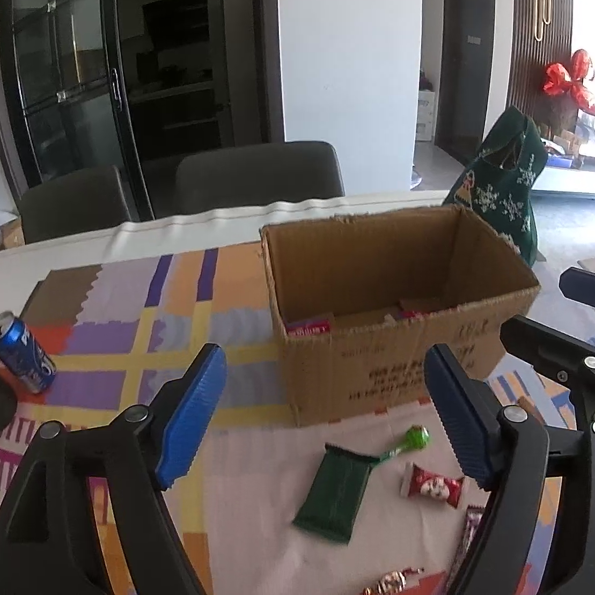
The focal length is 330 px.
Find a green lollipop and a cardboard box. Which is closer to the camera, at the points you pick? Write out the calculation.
Green lollipop: at (416, 438), depth: about 26.9 cm
Cardboard box: at (351, 271), depth: about 37.4 cm
Compare the depths: 26.9 < 37.4
Closer to the camera: green lollipop
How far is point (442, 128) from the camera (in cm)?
331.6
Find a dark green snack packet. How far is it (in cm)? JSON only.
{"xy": [327, 513], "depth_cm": 22.4}
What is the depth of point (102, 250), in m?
0.57
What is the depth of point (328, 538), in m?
0.21
